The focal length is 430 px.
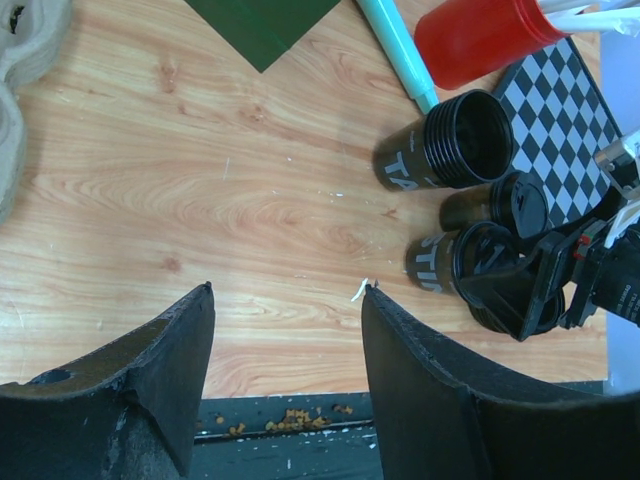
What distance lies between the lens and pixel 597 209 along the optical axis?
0.395 metres

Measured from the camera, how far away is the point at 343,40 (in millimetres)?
502

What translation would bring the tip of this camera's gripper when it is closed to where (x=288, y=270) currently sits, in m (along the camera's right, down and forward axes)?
(-0.021, 0.012, 0.286)

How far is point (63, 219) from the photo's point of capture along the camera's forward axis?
0.326 metres

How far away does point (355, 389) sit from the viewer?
0.469 m

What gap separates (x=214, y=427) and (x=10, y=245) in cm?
23.7

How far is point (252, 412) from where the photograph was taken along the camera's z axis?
0.419 metres

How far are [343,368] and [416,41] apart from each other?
41.9cm

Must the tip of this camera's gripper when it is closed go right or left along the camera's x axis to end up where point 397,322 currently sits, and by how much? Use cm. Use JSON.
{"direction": "right", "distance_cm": 3.0}

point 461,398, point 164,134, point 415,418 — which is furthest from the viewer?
point 164,134

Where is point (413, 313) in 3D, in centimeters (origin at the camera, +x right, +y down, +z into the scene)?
(11.1, 8.8, 52.6)

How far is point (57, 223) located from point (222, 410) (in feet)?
0.731

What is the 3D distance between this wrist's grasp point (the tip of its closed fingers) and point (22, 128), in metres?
0.212

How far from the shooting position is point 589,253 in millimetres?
323

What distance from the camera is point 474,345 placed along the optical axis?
1.905 feet

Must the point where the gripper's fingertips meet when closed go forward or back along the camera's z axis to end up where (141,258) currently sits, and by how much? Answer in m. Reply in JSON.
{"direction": "forward", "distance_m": 0.208}

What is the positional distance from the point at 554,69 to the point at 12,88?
74.7cm

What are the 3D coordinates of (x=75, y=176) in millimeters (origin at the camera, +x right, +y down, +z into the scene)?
(-196, -51, 334)

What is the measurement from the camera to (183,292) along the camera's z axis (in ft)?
1.229

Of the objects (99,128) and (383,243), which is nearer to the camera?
(99,128)

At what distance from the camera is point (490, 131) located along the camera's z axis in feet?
1.485

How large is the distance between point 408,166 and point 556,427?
0.420 m

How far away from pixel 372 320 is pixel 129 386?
0.078 m

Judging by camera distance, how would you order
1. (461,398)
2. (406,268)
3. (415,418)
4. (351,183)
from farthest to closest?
1. (406,268)
2. (351,183)
3. (415,418)
4. (461,398)

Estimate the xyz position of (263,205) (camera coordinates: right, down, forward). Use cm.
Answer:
(-5.6, -3.4, 42.6)

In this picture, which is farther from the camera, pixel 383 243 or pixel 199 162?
pixel 383 243

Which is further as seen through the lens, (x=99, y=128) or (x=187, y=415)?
(x=99, y=128)
